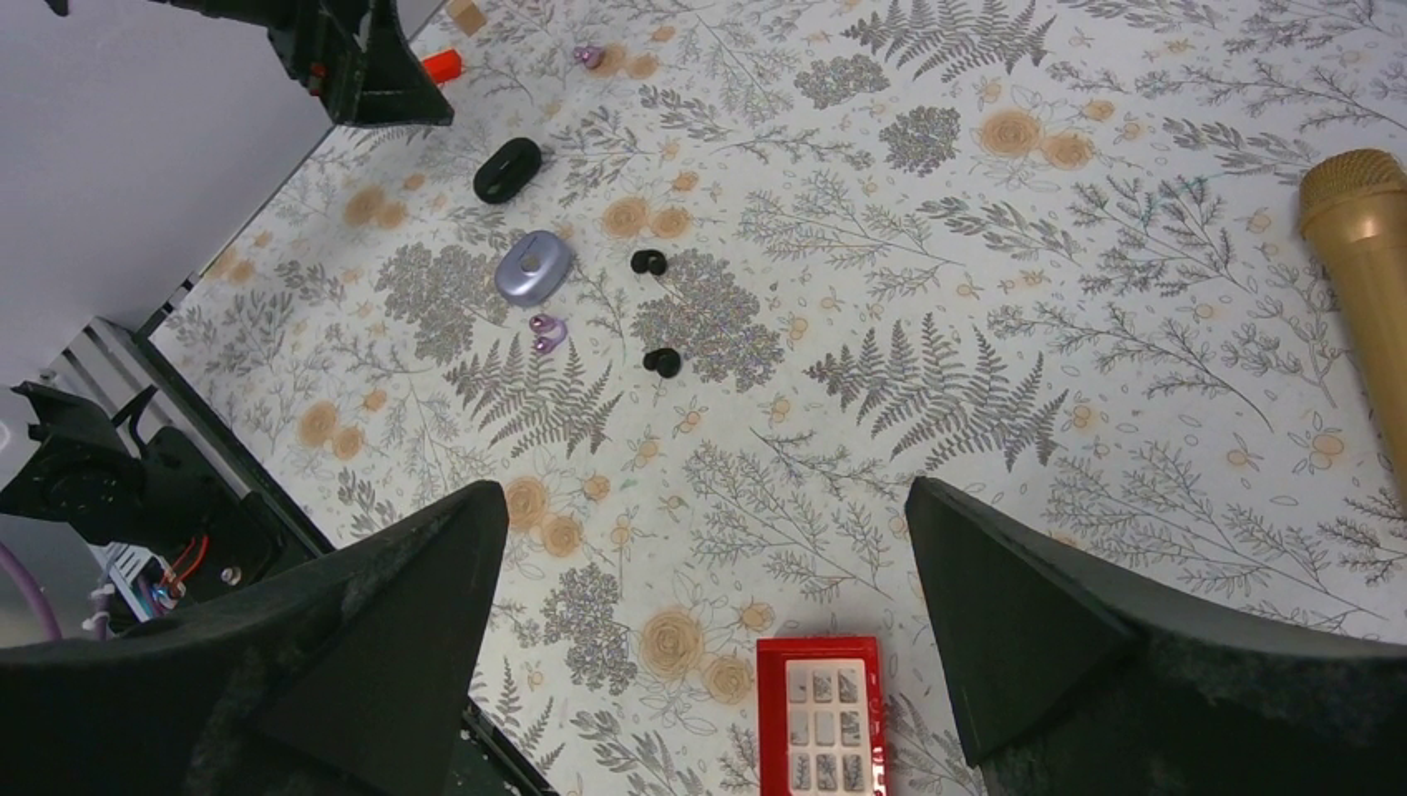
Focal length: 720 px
Does the purple case @ (x=535, y=266) measure wider than 10 centimetres across?
no

What's the distance to the purple earbud @ (x=545, y=324) from the camera position? In centimeters, please. Round it. Number only.
54

The glossy black oval charging case @ (x=510, y=166) from the purple earbud @ (x=545, y=324), distance? In centimeters, please. Round it. Number only.
16

